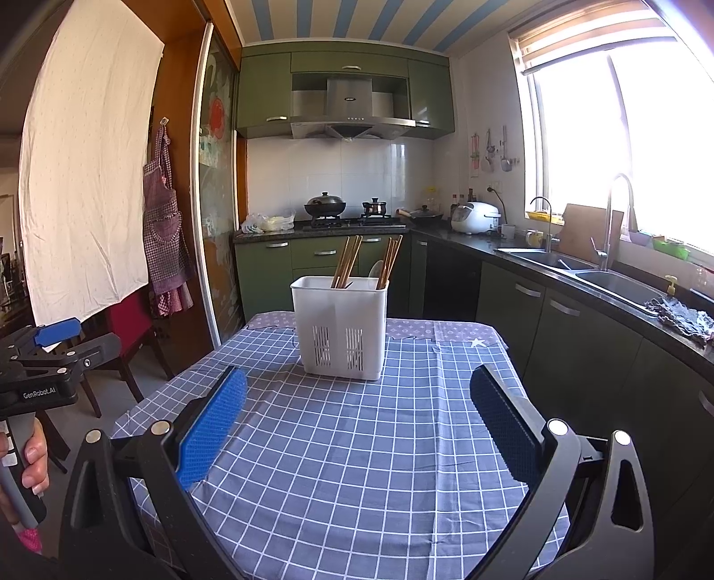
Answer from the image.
how far away is the spot at pixel x=476, y=281 from the camera in this shot
Answer:
Around 119 centimeters.
Which is farther from the spot the photo was taken from, the spot at pixel x=540, y=118 or the spot at pixel x=125, y=372?
Answer:
Probably the spot at pixel x=540, y=118.
Distance, the spot at pixel x=585, y=232 to the spot at pixel x=540, y=118?
Answer:
roughly 88 centimeters
From the camera's point of view, which is nearer: the spot at pixel x=306, y=193 or the spot at pixel x=585, y=232?
Answer:
The spot at pixel x=585, y=232 sits closer.
Find the distance between the spot at pixel x=449, y=143 and the camera.
Answer:
The spot at pixel x=449, y=143 sits about 205 centimeters away.
Range to the spot at pixel x=192, y=209?
Answer:
Its depth is about 113 centimeters.
